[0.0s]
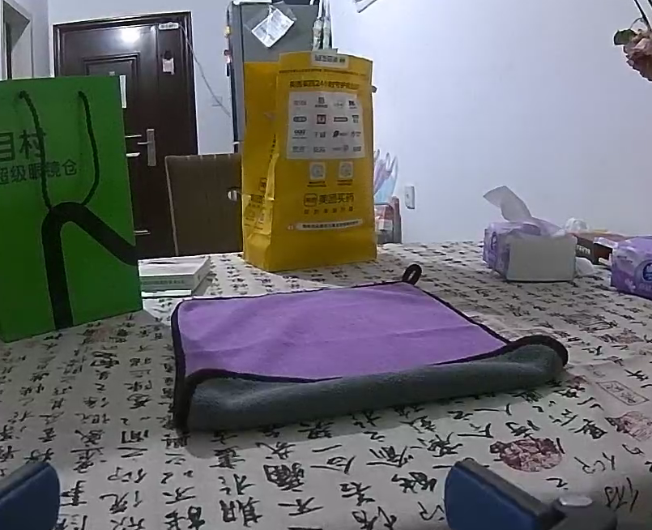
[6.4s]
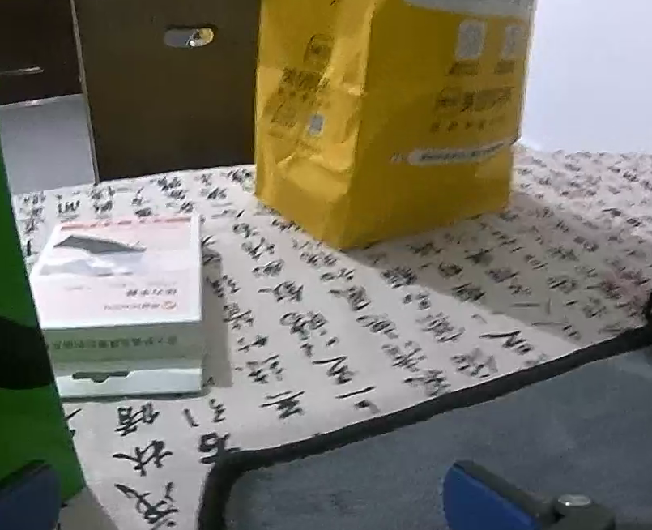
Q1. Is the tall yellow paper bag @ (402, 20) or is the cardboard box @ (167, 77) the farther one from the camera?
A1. The cardboard box, by depth.

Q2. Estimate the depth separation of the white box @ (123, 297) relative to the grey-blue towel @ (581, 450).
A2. by 0.06m

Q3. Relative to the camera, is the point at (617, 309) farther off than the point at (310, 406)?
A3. yes

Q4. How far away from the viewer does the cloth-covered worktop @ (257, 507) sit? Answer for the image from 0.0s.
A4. The depth is 0.29m.

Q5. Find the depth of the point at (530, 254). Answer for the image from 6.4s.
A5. It's 0.41m away.

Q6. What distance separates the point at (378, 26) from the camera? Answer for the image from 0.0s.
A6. Around 2.54m.

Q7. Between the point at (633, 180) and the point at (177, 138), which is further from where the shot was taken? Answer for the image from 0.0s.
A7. The point at (177, 138) is farther.

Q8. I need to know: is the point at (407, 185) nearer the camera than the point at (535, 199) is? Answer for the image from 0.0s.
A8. no

